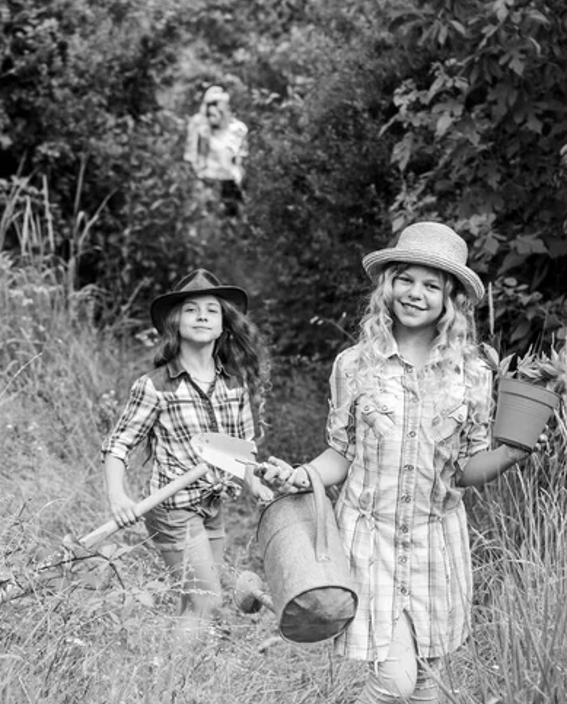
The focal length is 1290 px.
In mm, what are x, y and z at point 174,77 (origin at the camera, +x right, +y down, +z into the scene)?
(-764, -1916, 8959)

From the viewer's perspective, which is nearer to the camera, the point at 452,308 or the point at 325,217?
the point at 452,308

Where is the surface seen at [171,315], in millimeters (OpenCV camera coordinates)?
(-394, -128, 4523)

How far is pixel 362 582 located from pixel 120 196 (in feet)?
18.3

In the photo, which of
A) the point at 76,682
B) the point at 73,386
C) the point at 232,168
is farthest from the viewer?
the point at 232,168

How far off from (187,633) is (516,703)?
1.11 m

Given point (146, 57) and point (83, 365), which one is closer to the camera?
point (83, 365)

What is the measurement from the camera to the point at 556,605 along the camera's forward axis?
3.05 m

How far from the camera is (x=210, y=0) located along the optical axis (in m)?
12.0

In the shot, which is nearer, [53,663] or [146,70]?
[53,663]

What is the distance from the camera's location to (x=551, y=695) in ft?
9.24

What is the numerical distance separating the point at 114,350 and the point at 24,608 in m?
3.75

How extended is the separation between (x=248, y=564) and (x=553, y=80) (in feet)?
7.63

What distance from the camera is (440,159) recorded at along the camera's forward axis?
5.64 meters

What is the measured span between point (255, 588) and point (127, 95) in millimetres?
5353

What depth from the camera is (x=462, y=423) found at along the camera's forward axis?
3.51m

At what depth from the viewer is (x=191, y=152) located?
10023 mm

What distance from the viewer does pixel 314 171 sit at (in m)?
7.33

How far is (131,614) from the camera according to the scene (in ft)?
12.3

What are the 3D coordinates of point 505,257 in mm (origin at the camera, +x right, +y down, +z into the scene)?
(920, -394, 5362)

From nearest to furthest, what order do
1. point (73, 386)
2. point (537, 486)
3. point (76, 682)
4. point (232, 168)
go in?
1. point (76, 682)
2. point (537, 486)
3. point (73, 386)
4. point (232, 168)

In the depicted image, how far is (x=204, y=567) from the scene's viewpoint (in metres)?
4.33

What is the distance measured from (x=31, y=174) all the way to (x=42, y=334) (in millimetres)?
1350
